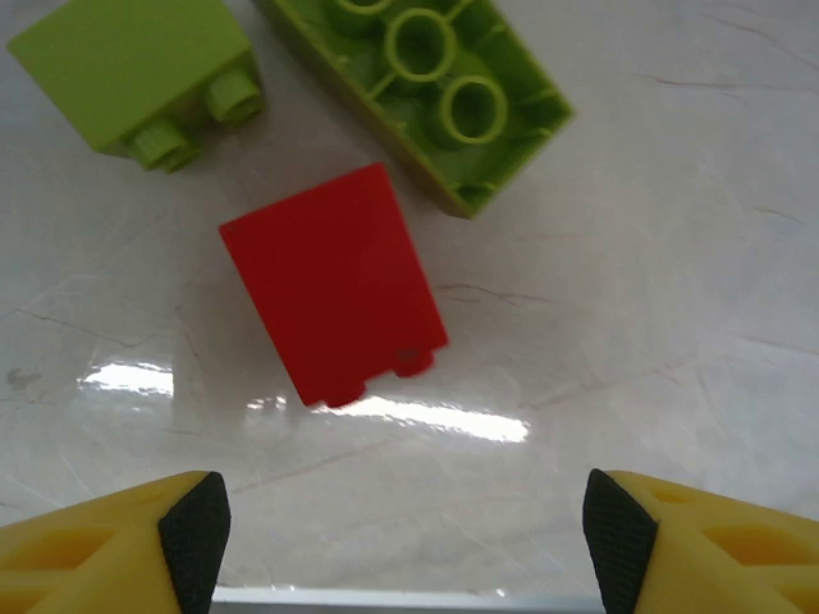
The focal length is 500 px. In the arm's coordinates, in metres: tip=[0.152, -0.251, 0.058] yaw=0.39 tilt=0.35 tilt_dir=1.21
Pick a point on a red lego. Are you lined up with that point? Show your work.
Red lego: at (332, 284)
Going straight down, the gripper lands at: (365, 410)
Error right in the picture ≈ -0.011 m
Error up in the picture ≈ 0.039 m
Picture right, in the arm's axes = (cos(yaw), sin(yaw)) = (cos(0.39), sin(0.39)) = (0.925, 0.380)
Picture up, in the arm's axes = (-sin(yaw), cos(yaw)) = (-0.380, 0.925)
Move = error right × picture right + error up × picture up = -0.011 × (0.925, 0.380) + 0.039 × (-0.380, 0.925) = (-0.025, 0.032) m
New position = tip + move = (0.152, -0.251) + (-0.025, 0.032) = (0.127, -0.219) m
Length of the move = √((-0.025)² + 0.032²) = 0.041 m
Lined up (within 0.02 m)? 0.041 ≥ 0.02, so no
